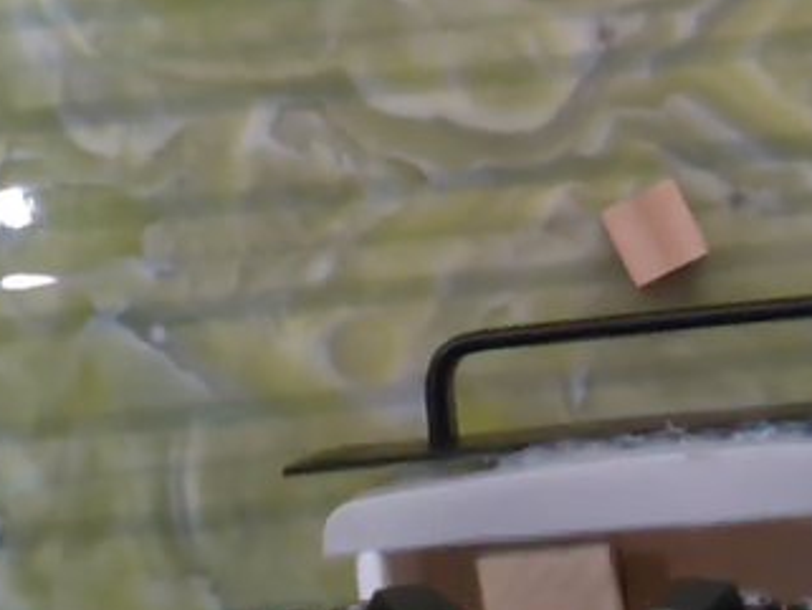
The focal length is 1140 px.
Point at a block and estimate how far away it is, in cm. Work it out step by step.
Pixel: (656, 236)
Edge pixels: (636, 194), (674, 271)
Apparent span = √((674 − 636)² + (271 − 194)²) = 86 px
Actual span ≈ 3.1 cm
Distance = focal length × actual span / apparent span = 1140 × 3.1 / 86 = 41.1 cm
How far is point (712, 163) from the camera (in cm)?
43.8
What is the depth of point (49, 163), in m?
0.45
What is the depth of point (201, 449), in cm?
44.3
